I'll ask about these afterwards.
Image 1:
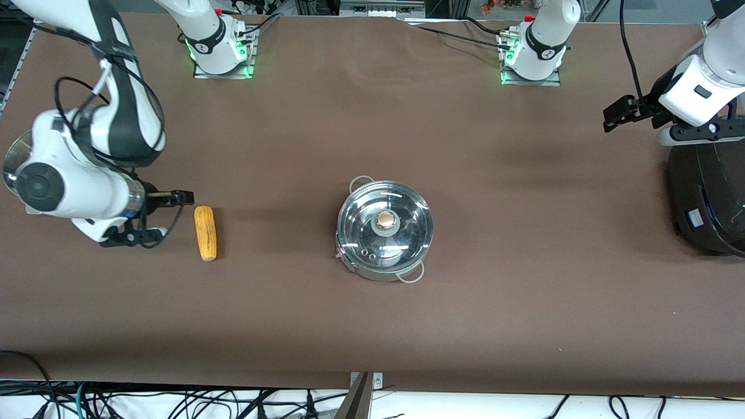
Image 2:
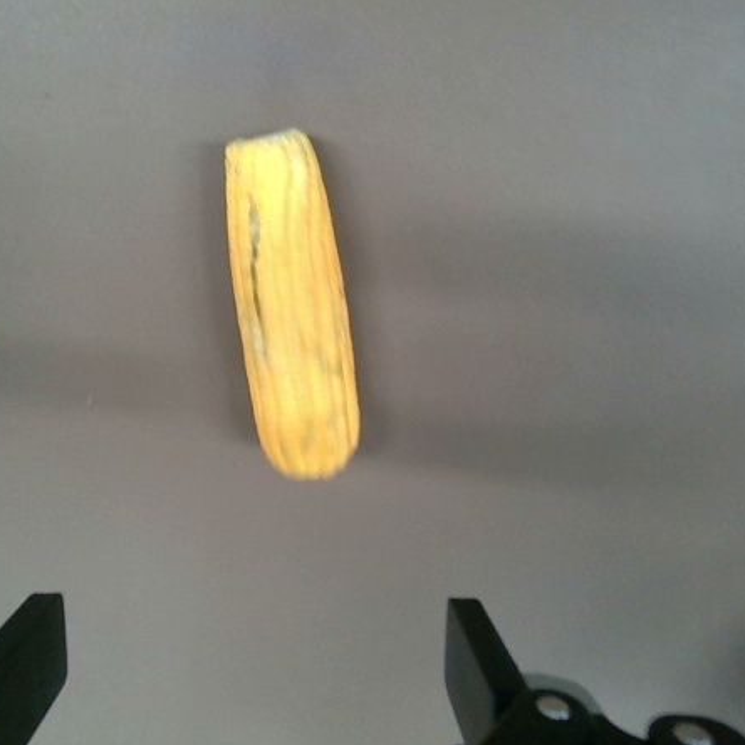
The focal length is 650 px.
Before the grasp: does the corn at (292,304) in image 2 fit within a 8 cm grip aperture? Yes.
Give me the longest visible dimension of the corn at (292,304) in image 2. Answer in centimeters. 15.4 cm.
